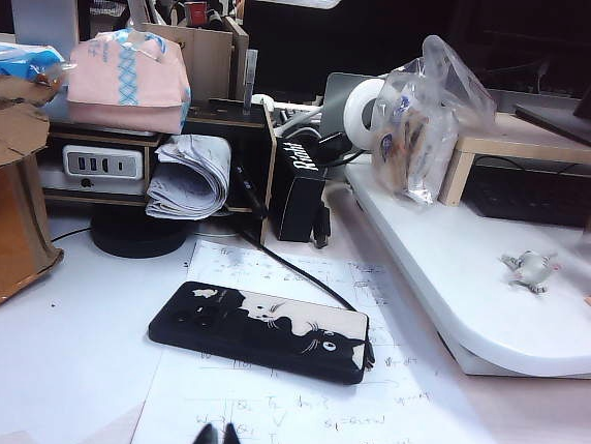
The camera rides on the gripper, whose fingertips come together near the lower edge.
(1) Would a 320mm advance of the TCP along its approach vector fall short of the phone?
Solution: no
